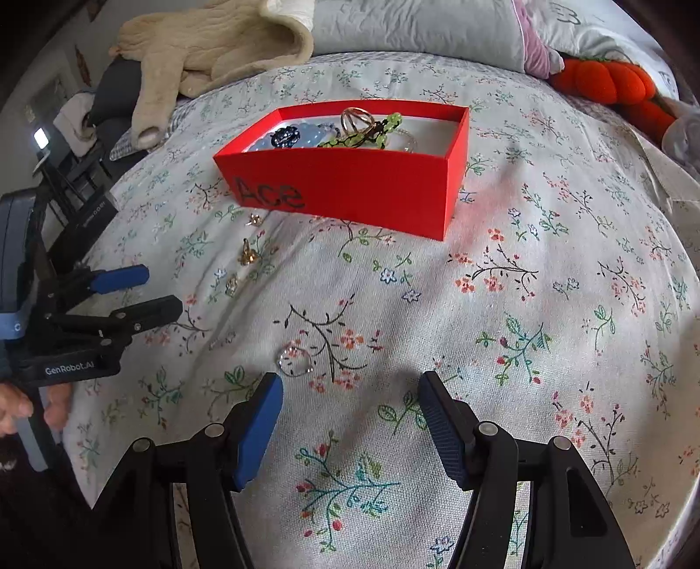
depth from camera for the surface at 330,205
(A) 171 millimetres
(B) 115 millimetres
A
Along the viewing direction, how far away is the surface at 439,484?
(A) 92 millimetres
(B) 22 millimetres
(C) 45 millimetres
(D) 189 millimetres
A
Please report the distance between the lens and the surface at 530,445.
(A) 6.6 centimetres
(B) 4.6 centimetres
A
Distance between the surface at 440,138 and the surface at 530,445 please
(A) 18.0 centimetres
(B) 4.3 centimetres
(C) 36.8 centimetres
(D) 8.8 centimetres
A
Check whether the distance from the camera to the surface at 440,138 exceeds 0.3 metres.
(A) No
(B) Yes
A
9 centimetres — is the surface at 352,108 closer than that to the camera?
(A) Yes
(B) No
B
